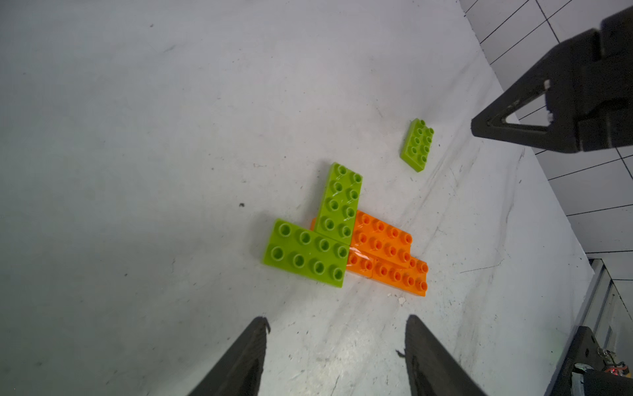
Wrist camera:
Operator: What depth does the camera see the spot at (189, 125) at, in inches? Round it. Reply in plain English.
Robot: The camera is separated from the spot at (189, 125) by 7 inches.
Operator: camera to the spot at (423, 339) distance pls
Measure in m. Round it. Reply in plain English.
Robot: The estimated depth of the spot at (423, 339) from the camera is 0.08 meters.
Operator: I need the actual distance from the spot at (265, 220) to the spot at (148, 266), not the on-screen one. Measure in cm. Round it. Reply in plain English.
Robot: From the spot at (265, 220) to the spot at (148, 266) it is 8 centimeters.
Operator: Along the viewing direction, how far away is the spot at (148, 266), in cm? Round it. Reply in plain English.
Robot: The spot at (148, 266) appears at a camera distance of 14 centimeters.
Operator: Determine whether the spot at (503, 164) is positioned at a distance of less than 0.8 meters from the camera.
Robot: yep
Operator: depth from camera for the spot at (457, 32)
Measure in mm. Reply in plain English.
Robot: In camera coordinates, the spot at (457, 32) has a depth of 435 millimeters.
